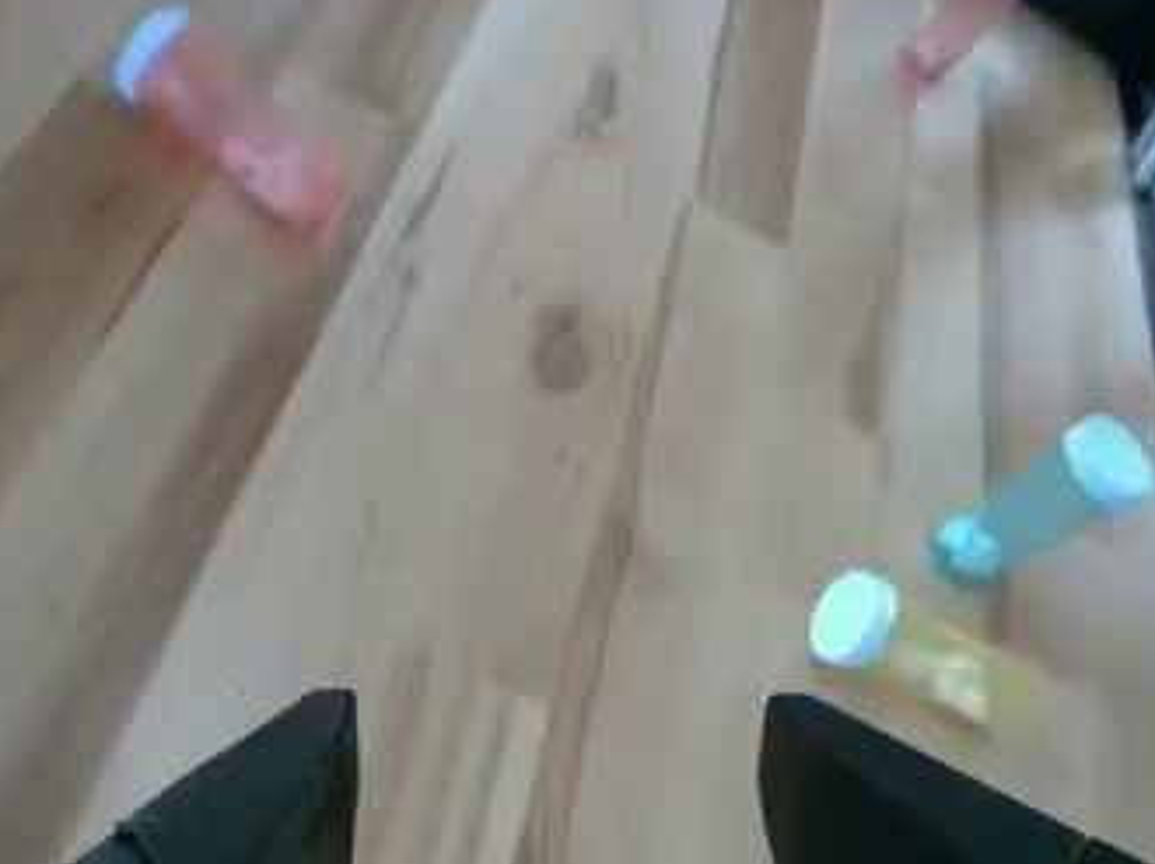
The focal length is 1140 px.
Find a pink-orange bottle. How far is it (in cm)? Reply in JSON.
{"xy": [176, 75], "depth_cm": 29.4}
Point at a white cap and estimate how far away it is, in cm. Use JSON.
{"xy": [855, 617], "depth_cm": 29.9}
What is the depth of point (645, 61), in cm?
41.8
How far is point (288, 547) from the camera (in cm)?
25.7
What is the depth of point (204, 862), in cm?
7.0
